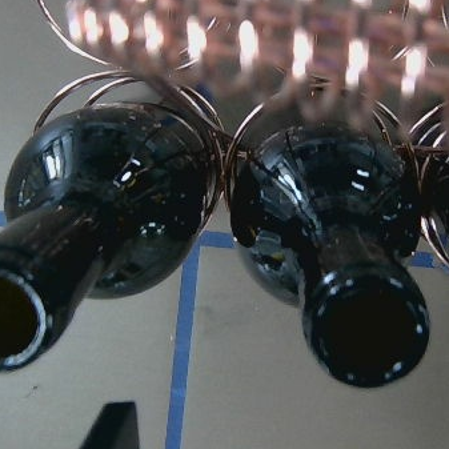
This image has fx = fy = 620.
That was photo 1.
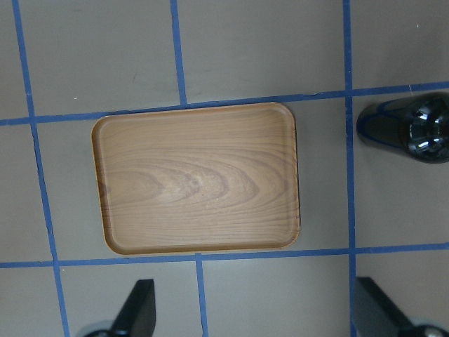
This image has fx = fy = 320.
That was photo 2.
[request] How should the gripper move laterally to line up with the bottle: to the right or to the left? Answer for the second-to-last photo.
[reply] Left
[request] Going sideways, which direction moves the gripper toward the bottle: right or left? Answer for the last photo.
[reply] Right
